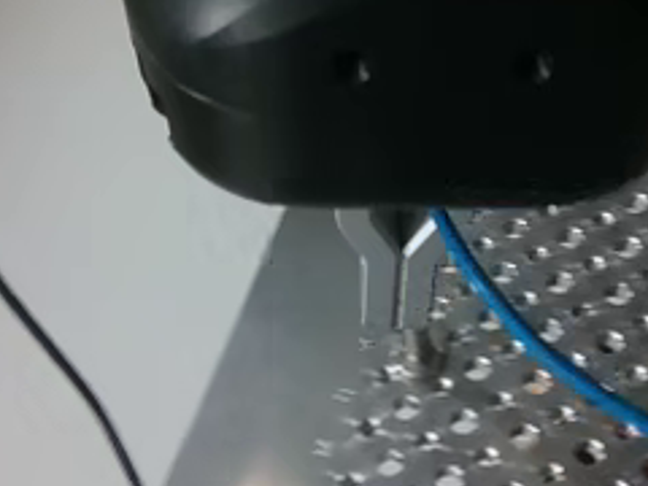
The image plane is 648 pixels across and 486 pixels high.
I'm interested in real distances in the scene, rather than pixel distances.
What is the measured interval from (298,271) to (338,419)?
0.063 metres

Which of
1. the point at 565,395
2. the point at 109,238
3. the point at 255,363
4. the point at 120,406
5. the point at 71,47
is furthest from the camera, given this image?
the point at 71,47

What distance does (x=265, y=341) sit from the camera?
299mm

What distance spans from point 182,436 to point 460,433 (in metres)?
0.104

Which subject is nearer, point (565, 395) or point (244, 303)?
point (565, 395)

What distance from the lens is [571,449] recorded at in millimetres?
259

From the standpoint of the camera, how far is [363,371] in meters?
0.286

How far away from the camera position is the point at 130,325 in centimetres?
34.1

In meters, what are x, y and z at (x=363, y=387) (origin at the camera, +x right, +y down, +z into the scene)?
(0.014, 0.050, 0.282)

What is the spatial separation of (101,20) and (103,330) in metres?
0.200

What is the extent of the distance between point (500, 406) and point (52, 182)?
0.238 m

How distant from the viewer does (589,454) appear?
260 mm

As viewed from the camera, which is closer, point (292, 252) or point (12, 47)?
point (292, 252)

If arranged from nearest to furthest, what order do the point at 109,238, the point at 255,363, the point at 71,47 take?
the point at 255,363, the point at 109,238, the point at 71,47

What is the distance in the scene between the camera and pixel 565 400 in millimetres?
268

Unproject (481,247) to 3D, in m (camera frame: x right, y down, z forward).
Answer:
(0.059, 0.002, 0.307)

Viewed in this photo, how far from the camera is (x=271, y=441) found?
278mm

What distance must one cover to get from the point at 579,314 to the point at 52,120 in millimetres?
276

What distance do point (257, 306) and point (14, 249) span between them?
132 mm

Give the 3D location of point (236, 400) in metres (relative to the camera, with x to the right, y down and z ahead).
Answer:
(-0.031, 0.056, 0.289)

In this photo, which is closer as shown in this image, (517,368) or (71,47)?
(517,368)

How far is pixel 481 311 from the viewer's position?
29.1cm

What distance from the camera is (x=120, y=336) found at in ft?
1.109
